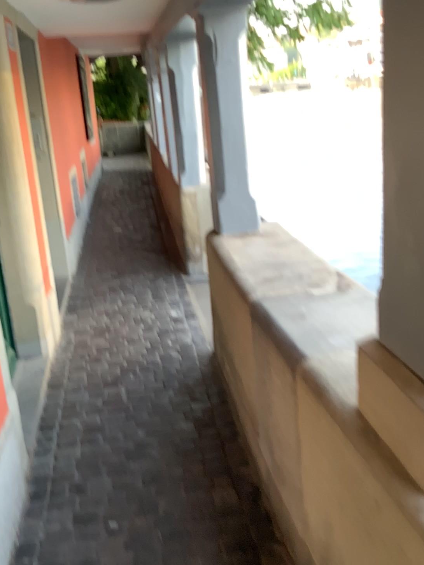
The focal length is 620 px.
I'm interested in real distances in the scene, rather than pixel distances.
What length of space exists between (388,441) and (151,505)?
1301 millimetres

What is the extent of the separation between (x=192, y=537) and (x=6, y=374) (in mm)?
945

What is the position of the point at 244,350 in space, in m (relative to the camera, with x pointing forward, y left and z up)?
(2.43, -0.13, -0.27)

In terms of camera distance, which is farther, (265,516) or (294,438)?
(265,516)

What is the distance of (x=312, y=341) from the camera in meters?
1.84

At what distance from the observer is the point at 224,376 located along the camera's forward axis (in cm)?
307

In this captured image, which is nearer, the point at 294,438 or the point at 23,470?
the point at 294,438

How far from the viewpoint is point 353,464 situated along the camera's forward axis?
1.36m

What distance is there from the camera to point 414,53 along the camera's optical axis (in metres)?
1.04

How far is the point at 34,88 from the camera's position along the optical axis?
12.8 ft

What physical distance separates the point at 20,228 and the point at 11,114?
2.15 feet

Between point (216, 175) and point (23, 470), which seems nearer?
point (23, 470)

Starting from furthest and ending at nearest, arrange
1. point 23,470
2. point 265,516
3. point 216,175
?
point 216,175, point 23,470, point 265,516

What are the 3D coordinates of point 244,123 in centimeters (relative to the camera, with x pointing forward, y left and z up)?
(361, -19, 94)

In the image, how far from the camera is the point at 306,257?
274cm

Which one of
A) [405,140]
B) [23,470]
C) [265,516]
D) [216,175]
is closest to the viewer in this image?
[405,140]

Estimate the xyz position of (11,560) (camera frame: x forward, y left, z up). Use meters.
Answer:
(2.07, 0.67, -0.93)

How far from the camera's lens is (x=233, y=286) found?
251cm

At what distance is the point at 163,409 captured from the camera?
9.95 feet

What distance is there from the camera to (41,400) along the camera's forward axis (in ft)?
10.5

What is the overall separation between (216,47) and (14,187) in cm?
139

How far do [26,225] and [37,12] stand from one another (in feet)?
4.53

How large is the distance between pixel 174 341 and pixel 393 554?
2711 mm
